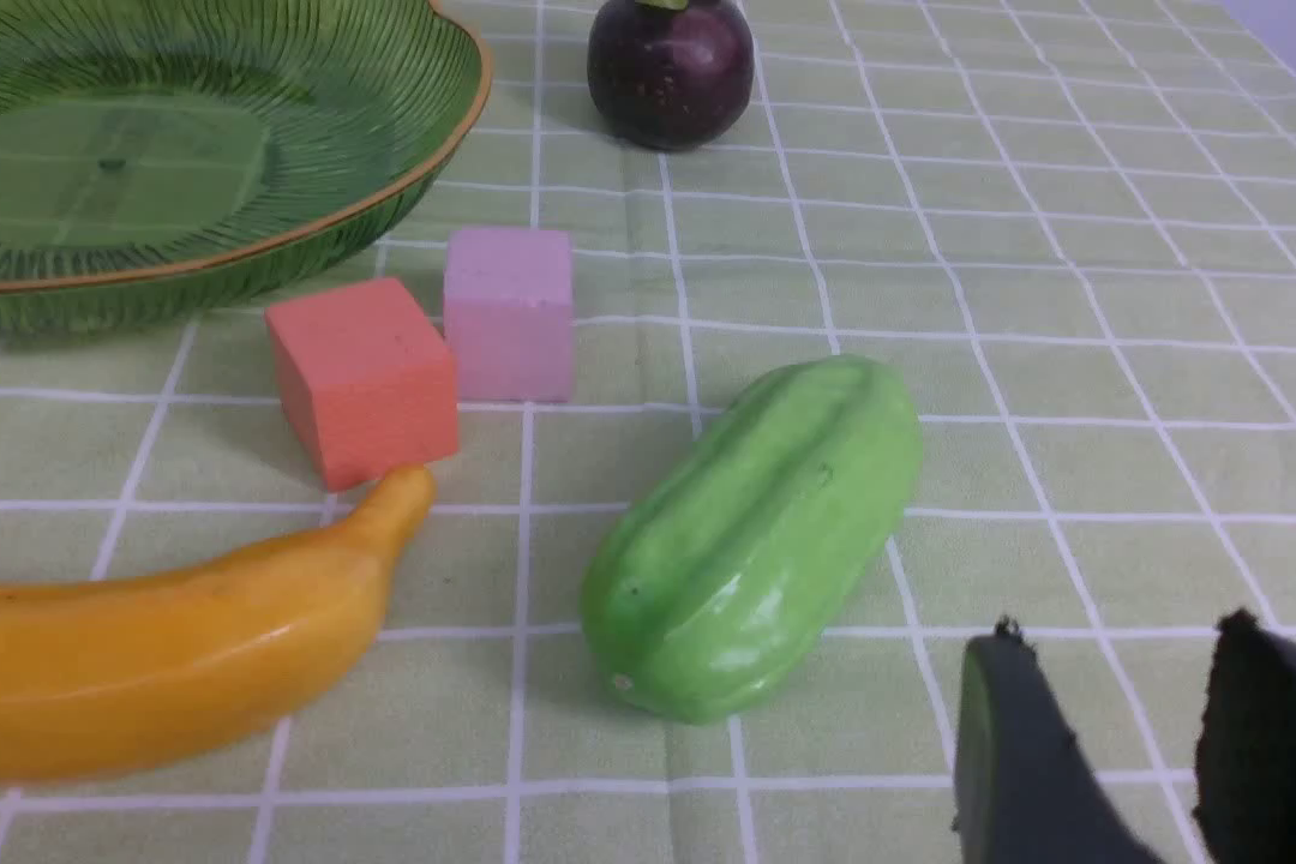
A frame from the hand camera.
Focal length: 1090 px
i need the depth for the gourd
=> I'd say 8.8 in.
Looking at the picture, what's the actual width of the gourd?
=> Around 1.9 in, I'd say.
